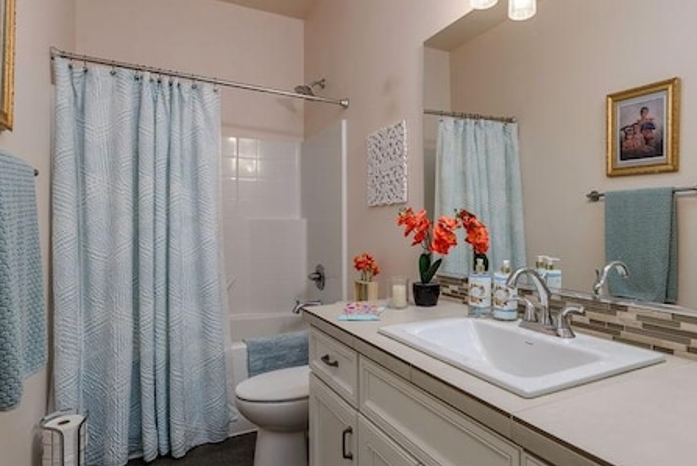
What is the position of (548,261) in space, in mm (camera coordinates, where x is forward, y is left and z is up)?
(1293, -619, -85)

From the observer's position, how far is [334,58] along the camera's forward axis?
2.74m

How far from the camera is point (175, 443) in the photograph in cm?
222

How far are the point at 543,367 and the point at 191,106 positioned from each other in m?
2.11

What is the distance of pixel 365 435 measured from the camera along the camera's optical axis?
1195 mm

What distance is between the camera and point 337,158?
265 centimetres

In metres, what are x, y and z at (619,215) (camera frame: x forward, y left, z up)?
(1.10, -0.73, 0.05)

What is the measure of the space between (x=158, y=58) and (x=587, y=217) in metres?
2.81

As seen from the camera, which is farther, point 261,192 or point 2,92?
point 261,192

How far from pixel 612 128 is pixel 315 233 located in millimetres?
2191

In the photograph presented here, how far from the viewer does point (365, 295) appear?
212 centimetres

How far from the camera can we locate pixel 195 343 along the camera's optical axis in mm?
2322

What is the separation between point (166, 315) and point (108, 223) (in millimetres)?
529

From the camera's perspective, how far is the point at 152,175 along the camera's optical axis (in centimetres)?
224

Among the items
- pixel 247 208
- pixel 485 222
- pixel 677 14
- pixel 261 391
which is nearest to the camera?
pixel 677 14

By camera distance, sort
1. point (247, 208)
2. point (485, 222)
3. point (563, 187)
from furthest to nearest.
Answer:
point (247, 208) > point (485, 222) > point (563, 187)

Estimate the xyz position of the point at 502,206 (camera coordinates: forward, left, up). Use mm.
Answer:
(1486, -549, 95)

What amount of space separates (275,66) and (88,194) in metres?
1.69

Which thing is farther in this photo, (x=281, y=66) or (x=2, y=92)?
(x=281, y=66)

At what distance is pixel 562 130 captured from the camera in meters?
1.26

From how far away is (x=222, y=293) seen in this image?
2.36 m

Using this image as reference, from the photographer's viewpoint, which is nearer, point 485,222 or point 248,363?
point 485,222

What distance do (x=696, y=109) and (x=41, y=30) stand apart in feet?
7.83
